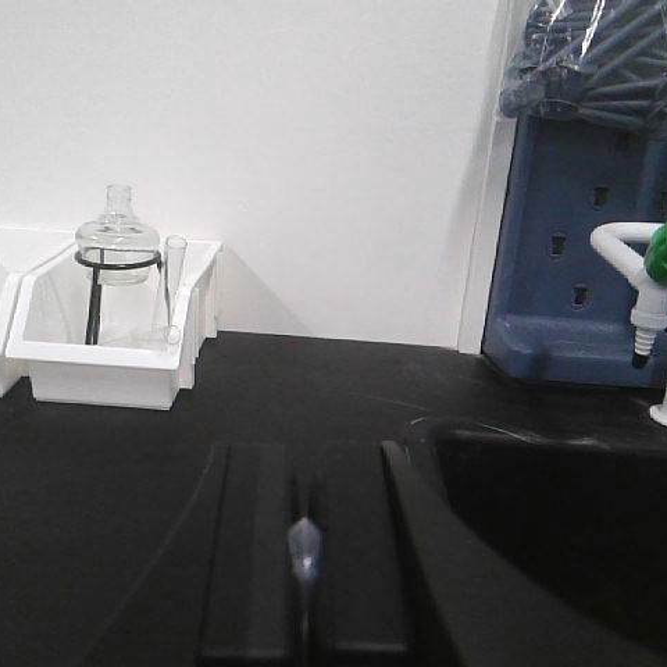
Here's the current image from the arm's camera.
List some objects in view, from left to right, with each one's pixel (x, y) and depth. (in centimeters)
white plastic bin: [47, 334], 67.2 cm
clear glass cylinder: [117, 236], 65.5 cm
clear glass cylinder: [175, 248], 71.7 cm

